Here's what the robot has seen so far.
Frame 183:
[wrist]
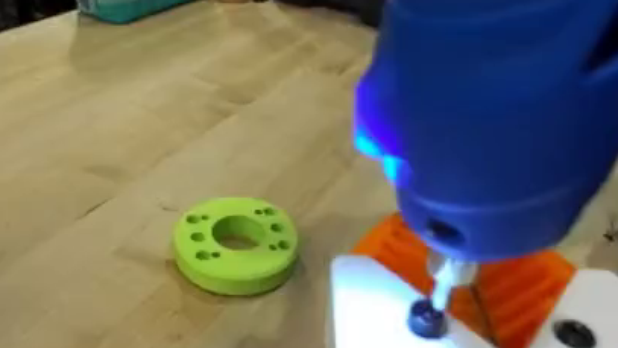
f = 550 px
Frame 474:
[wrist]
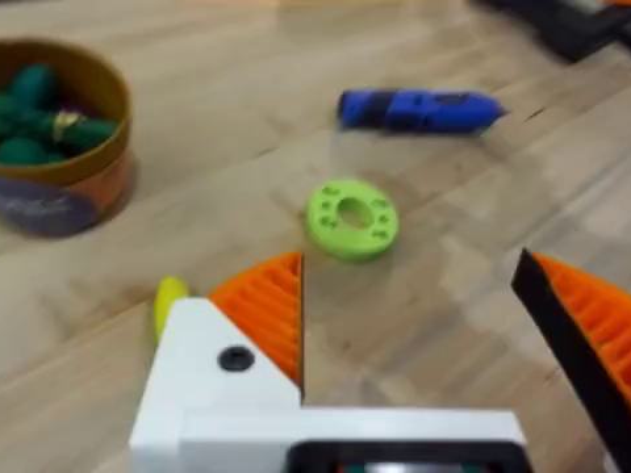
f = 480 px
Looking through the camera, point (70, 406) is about 32.3 cm away.
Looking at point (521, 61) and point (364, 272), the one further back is point (521, 61).
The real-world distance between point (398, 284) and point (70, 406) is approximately 28.8 cm.
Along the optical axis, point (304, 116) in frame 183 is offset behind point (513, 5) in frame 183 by 51.9 cm.
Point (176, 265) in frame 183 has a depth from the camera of 38.4 cm.
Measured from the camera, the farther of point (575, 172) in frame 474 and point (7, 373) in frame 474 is point (575, 172) in frame 474.
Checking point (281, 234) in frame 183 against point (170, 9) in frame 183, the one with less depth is point (281, 234) in frame 183.
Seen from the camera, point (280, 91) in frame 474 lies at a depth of 56.3 cm.
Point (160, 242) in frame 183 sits 40.1 cm from the camera.
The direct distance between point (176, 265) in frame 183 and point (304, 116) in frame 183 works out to 25.4 cm.
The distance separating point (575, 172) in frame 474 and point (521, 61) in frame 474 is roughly 22.7 cm.
